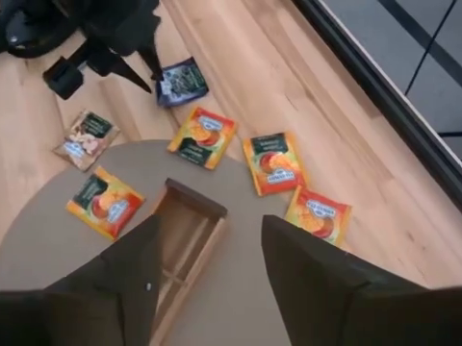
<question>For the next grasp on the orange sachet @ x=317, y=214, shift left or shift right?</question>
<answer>Right</answer>
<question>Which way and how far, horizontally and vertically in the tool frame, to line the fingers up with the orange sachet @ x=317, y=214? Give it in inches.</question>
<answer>Right: 5.3 inches; down: 4.3 inches</answer>
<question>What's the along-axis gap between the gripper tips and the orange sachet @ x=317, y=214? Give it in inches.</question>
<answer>Around 8.6 inches</answer>
